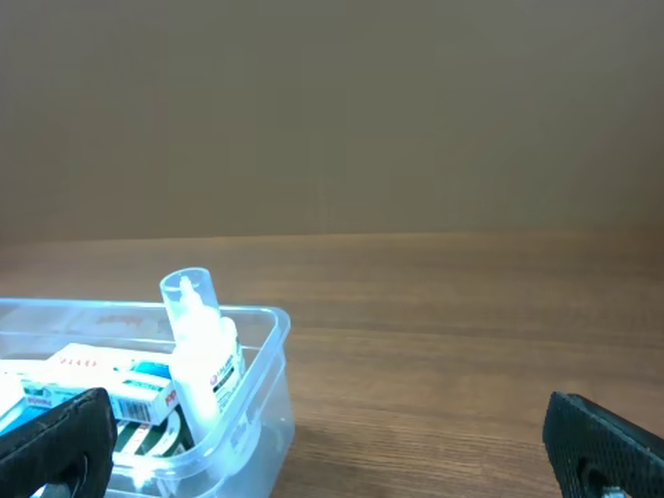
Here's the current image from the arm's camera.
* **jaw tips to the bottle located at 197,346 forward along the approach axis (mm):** 150
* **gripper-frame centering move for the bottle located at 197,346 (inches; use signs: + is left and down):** (3.5, 3.8)
